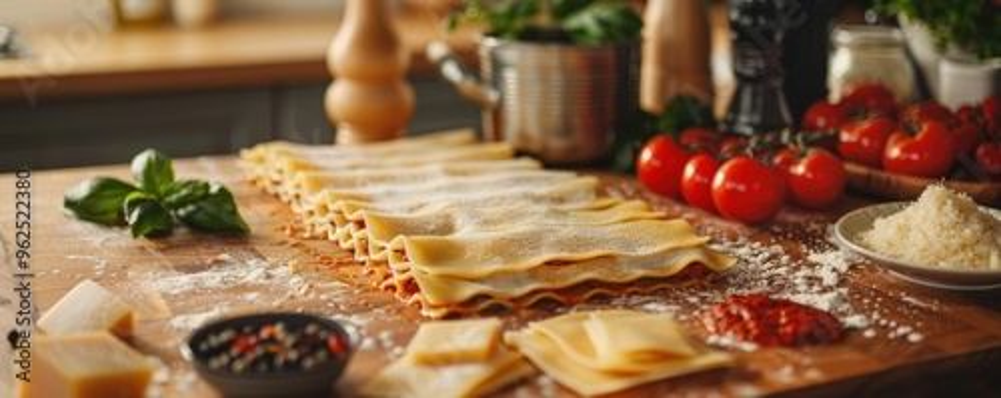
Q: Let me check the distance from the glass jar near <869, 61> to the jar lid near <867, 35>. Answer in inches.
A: They're about 0.9 in apart.
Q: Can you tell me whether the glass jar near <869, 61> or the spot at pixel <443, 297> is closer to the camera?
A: The spot at pixel <443, 297> is closest.
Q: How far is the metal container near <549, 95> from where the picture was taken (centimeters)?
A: The metal container near <549, 95> sits about 160.1 cm away.
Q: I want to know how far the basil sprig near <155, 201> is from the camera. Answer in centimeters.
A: 143.8 cm or so.
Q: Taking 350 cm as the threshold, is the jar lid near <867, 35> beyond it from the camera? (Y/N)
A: N.
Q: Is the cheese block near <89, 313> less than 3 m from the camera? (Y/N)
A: Y.
